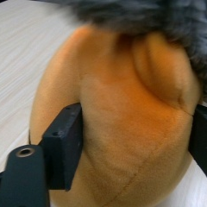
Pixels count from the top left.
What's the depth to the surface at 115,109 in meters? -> 0.083 m
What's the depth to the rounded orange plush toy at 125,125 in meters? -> 0.081 m
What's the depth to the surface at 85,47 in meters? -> 0.088 m
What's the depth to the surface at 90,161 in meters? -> 0.088 m
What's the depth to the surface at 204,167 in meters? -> 0.076 m
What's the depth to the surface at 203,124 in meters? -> 0.077 m
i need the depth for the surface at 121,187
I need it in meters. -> 0.082 m
